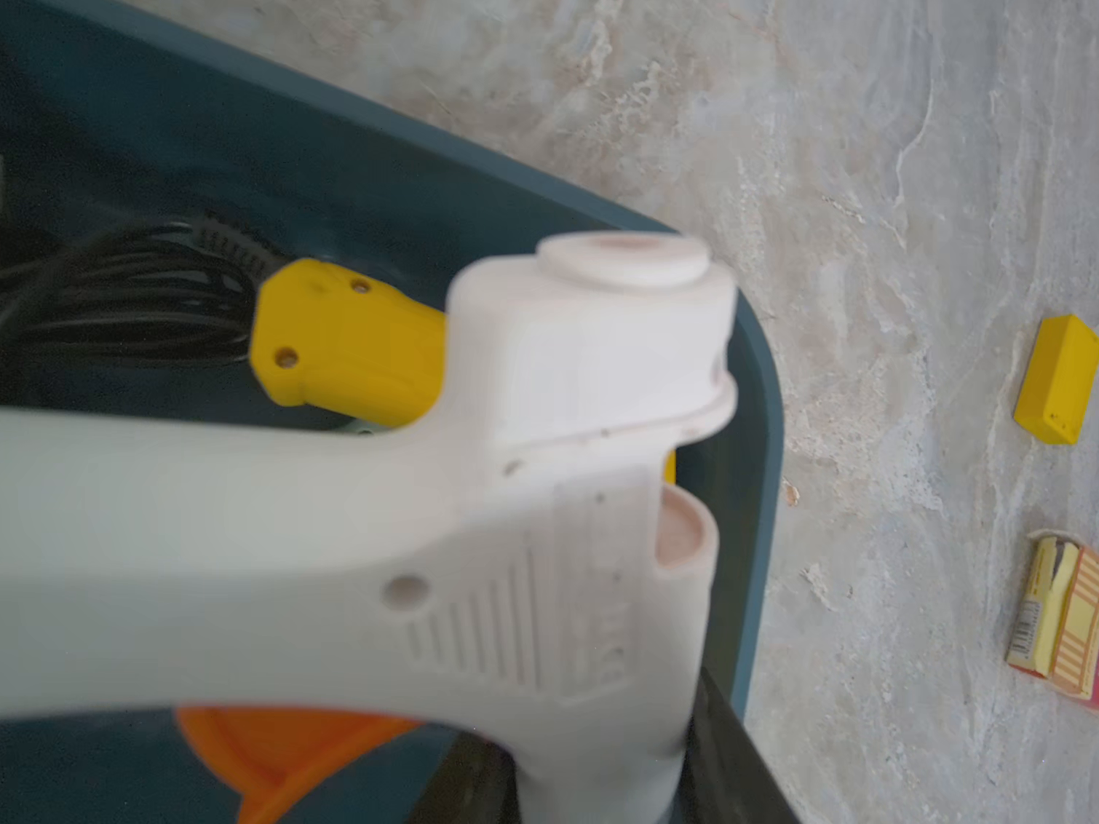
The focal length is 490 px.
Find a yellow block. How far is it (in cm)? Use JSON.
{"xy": [1053, 400], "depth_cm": 24.6}
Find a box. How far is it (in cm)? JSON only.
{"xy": [1092, 631], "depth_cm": 25.0}
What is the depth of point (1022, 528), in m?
0.251
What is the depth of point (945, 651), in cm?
23.0
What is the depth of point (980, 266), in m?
0.244
